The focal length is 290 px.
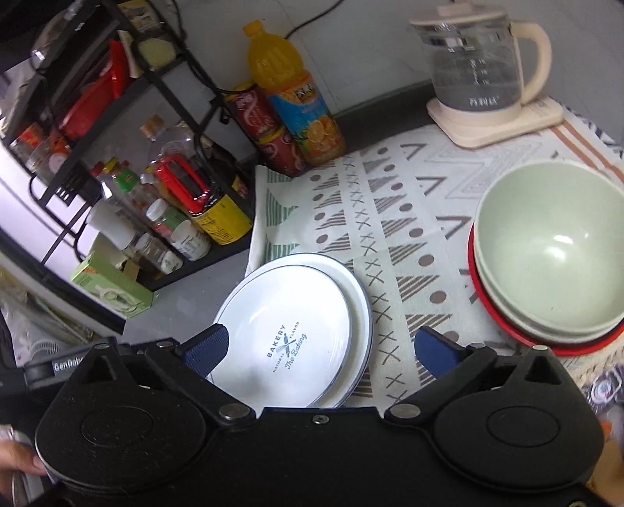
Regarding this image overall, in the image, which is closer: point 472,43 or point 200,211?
point 472,43

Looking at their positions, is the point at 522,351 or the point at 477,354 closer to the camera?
the point at 477,354

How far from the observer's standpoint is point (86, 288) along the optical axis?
0.435m

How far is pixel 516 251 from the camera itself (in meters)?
0.220

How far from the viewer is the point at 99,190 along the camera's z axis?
1.706 ft

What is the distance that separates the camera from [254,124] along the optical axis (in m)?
0.444

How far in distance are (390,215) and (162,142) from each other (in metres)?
0.328

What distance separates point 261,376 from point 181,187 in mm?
272

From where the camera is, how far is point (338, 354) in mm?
258

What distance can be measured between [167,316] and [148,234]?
0.154m

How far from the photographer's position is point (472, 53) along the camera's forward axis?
0.260 metres

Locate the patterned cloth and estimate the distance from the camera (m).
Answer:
(390,218), 0.363 m

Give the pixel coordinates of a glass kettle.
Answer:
(479, 70)

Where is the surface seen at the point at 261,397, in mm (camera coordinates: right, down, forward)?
(-61, 144, 269)

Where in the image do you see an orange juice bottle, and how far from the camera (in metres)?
(296, 101), 0.394 metres

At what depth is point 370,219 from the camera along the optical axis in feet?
1.234

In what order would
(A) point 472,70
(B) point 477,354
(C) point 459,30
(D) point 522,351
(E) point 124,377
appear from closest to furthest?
(E) point 124,377, (B) point 477,354, (D) point 522,351, (C) point 459,30, (A) point 472,70

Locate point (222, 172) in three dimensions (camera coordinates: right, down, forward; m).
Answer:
(-0.146, -0.127, 0.400)

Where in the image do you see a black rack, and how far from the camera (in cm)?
(170,97), 28.9 cm

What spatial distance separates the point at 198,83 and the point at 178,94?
0.045m

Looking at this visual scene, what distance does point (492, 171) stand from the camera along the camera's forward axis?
0.326m
